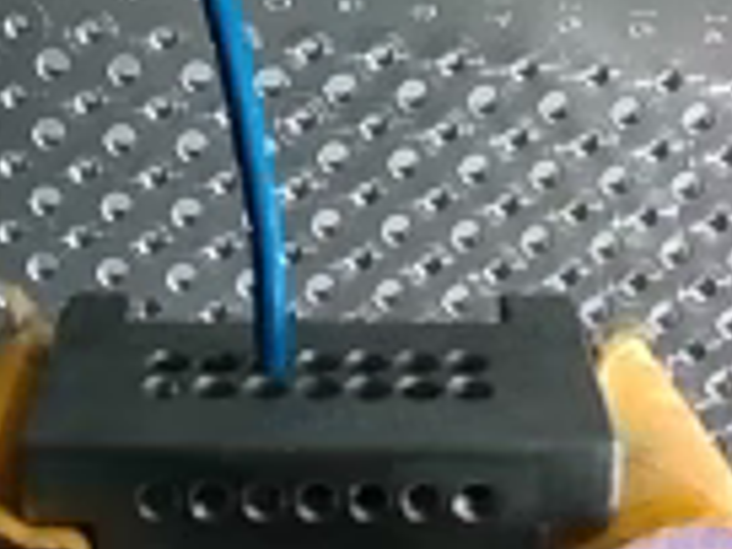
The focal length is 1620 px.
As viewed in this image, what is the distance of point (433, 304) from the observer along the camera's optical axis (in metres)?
0.470

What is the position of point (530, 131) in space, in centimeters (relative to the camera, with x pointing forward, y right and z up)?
(45.2, 4.6, 4.0)

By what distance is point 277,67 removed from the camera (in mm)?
441

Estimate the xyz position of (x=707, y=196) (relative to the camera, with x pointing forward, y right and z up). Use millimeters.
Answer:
(462, 96, 22)

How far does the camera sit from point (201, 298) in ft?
1.528

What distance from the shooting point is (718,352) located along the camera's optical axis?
48.0 centimetres

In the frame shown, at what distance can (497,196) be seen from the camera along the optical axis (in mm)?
459

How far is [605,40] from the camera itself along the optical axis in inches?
17.46

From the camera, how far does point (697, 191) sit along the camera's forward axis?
0.462m

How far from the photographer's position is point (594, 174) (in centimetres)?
45.8

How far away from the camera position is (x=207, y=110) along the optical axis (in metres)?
0.445

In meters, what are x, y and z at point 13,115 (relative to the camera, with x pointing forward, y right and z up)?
(0.442, -0.098, 0.044)
